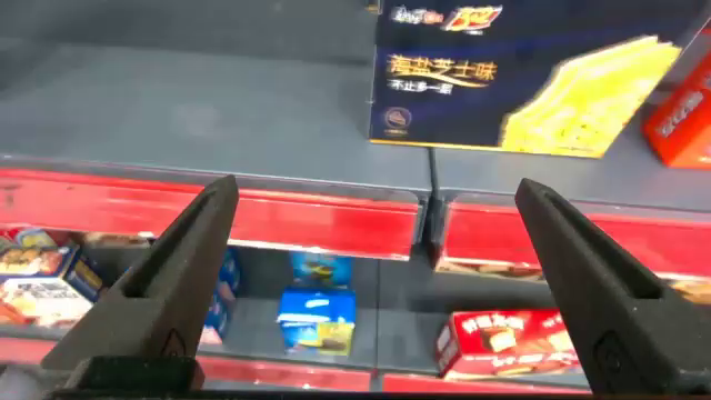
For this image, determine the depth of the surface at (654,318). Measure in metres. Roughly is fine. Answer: 0.07 metres.
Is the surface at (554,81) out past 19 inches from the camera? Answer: No
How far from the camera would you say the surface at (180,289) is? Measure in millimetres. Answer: It's roughly 81 millimetres from the lens.
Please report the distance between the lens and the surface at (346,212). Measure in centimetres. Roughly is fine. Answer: About 23 centimetres.
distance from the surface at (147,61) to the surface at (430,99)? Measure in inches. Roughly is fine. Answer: Around 9 inches.
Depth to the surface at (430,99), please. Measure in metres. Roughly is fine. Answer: 0.22 metres, roughly.
